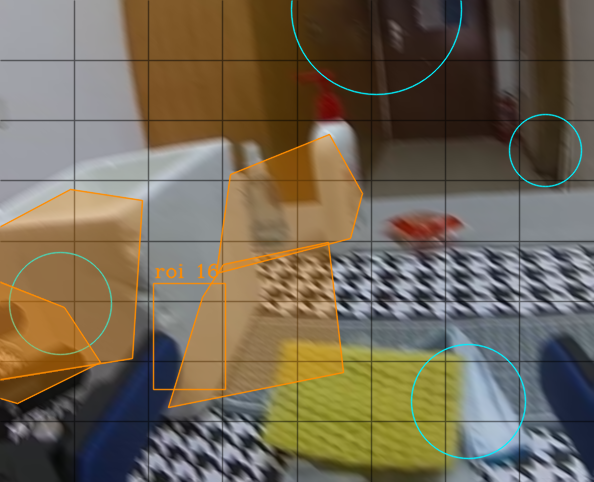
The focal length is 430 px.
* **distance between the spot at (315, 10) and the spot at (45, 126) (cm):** 146.0
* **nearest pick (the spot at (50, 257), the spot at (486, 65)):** spot at (50, 257)
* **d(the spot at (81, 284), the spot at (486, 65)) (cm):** 385.2
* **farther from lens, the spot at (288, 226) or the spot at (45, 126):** spot at (45, 126)
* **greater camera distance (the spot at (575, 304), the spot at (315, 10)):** spot at (315, 10)
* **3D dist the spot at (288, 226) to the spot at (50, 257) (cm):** 37.4
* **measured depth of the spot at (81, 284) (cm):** 24.9
